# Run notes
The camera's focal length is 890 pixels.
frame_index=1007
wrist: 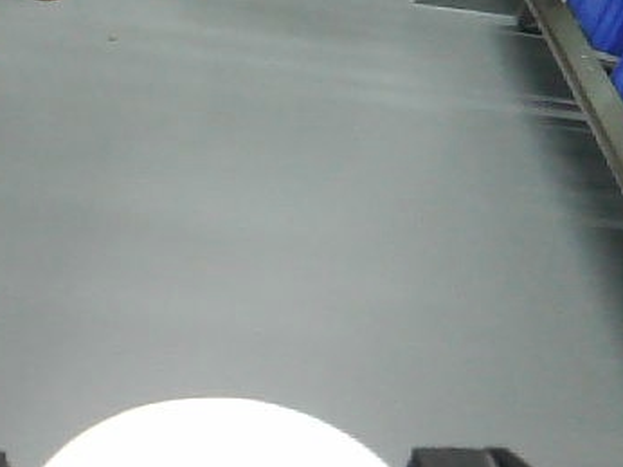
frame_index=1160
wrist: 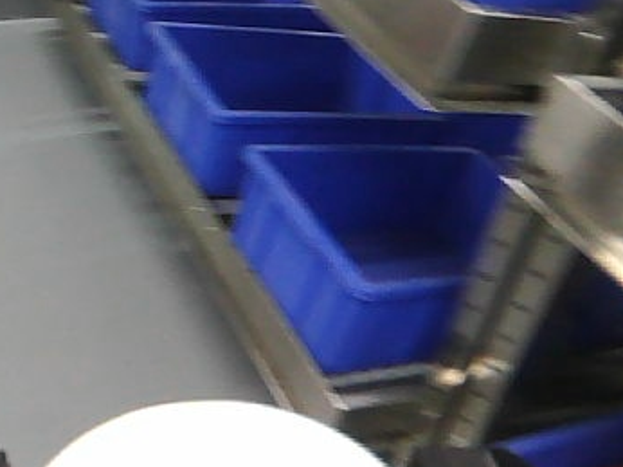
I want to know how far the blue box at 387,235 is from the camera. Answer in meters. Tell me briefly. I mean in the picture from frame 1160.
1.57 m, roughly.

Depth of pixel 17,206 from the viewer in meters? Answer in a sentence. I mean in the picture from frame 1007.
The camera is 1.93 m from pixel 17,206.

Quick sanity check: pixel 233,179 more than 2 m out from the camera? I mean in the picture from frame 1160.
no

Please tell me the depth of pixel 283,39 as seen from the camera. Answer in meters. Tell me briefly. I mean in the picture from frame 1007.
Roughly 2.73 m from the viewpoint.

